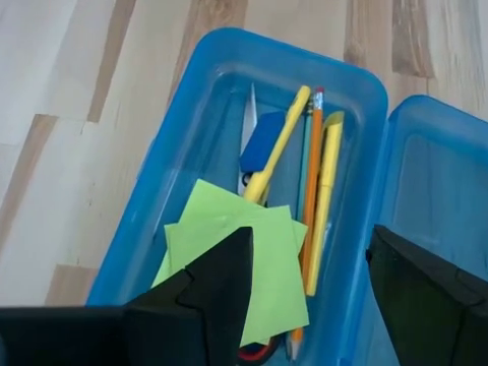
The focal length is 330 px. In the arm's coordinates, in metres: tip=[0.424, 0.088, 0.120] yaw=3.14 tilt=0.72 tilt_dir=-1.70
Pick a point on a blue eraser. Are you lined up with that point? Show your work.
Blue eraser: pixel (261, 143)
Where the gripper would land if it went straight down: (281, 271)
Offset right in the picture ≈ -0.013 m
Offset up in the picture ≈ 0.088 m
Picture right, in the arm's axes = (cos(yaw), sin(yaw)) = (cos(3.14), sin(3.14)) = (-1.000, 0.002)
Picture up, in the arm's axes = (-sin(yaw), cos(yaw)) = (-0.002, -1.000)
Move = offset right × picture right + offset up × picture up = -0.013 × (-1.000, 0.002) + 0.088 × (-0.002, -1.000) = (0.013, -0.088) m
New position = tip + move = (0.424, 0.088) + (0.013, -0.088) = (0.437, 0.000) m
Distance to move = √(0.013² + (-0.088)²) = 0.089 m
Lined up (within 0.02 m)? 0.089 ≥ 0.02, so no
